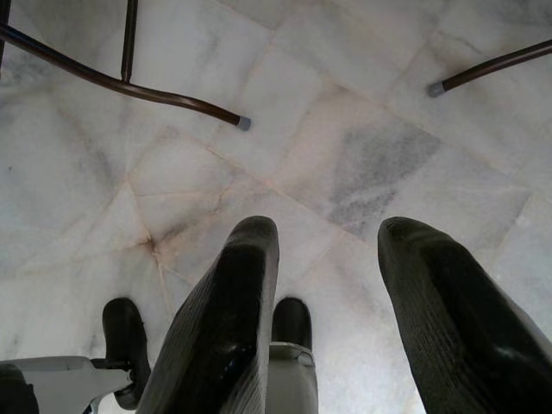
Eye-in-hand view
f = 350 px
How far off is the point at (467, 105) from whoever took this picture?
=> about 68.3 cm
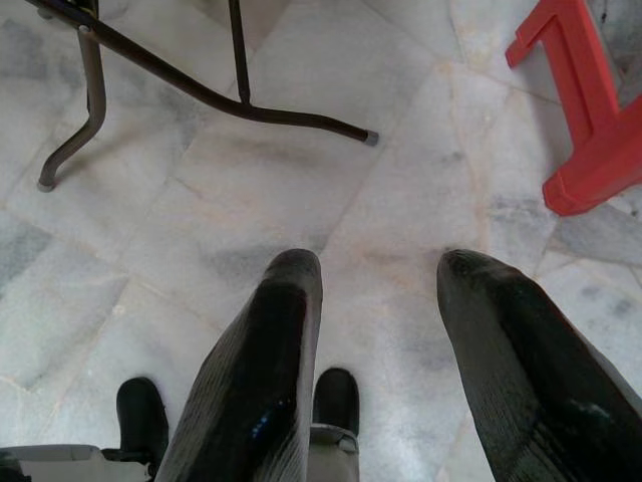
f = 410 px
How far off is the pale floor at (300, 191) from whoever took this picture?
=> about 72.8 cm
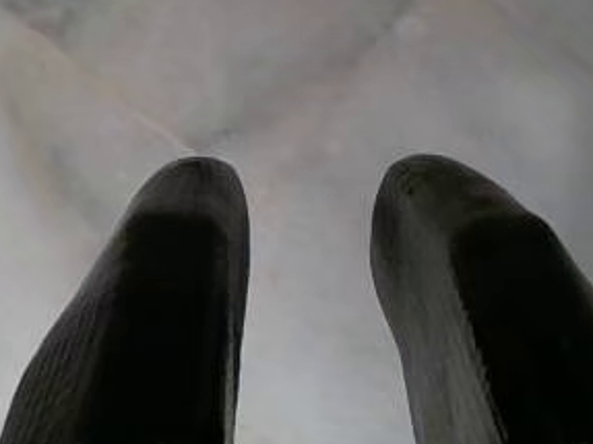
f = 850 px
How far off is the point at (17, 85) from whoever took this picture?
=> about 70.9 cm
